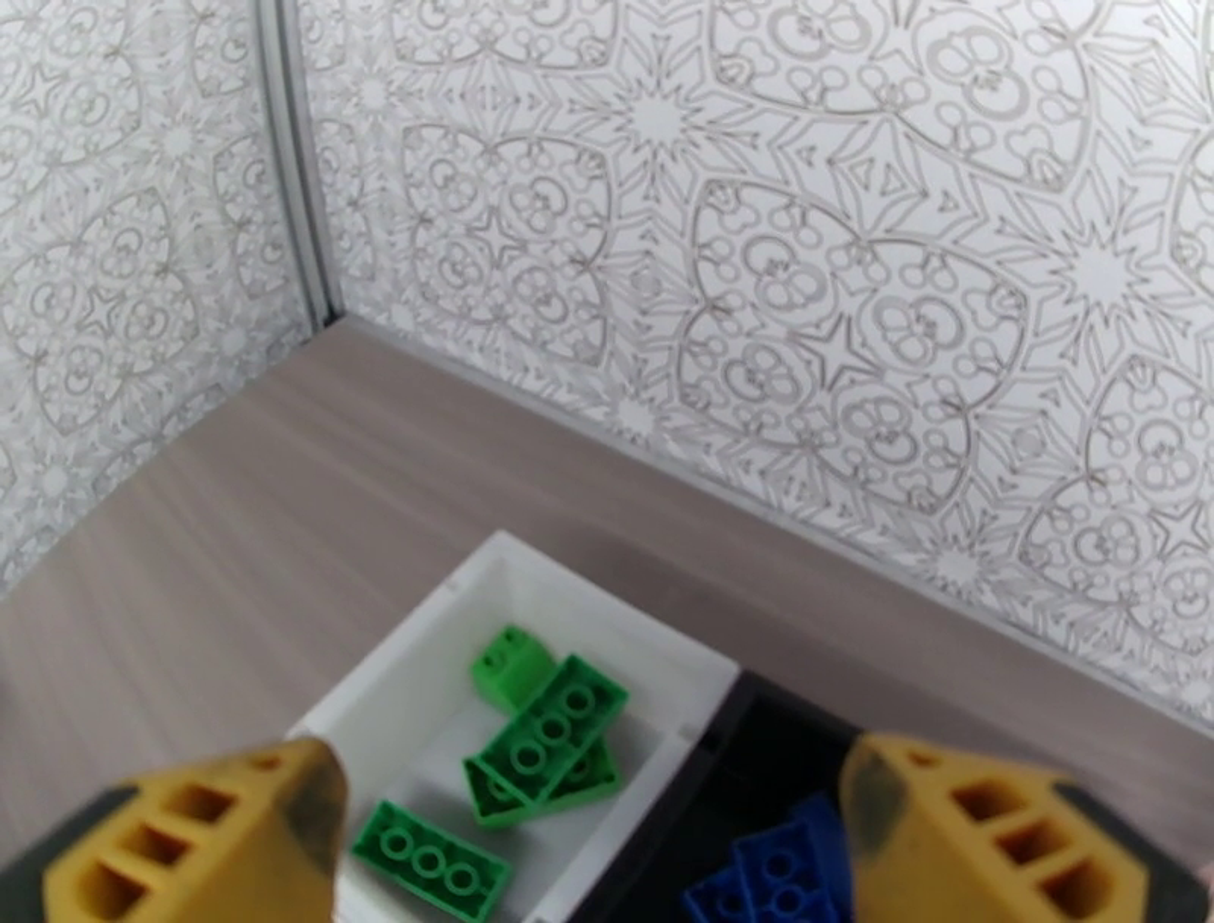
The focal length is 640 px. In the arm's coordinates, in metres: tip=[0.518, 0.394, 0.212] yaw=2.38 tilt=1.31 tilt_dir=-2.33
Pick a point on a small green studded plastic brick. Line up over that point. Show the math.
Small green studded plastic brick: at (445, 870)
Where the gripper would land: (611, 892)
Gap right in the picture ≈ -0.068 m
Gap up in the picture ≈ 0.015 m
Picture right, in the arm's axes = (cos(yaw), sin(yaw)) = (cos(2.38), sin(2.38)) = (-0.724, 0.690)
Picture up, in the arm's axes = (-sin(yaw), cos(yaw)) = (-0.690, -0.724)
Move = gap right × picture right + gap up × picture up = -0.068 × (-0.724, 0.690) + 0.015 × (-0.690, -0.724) = (0.039, -0.058) m
Goal = tip + move = (0.518, 0.394) + (0.039, -0.058) = (0.557, 0.336) m
Distance to move = √(0.039² + (-0.058)²) = 0.070 m
Lined up to begin with (within 0.02 m)? 0.070 ≥ 0.02, so no
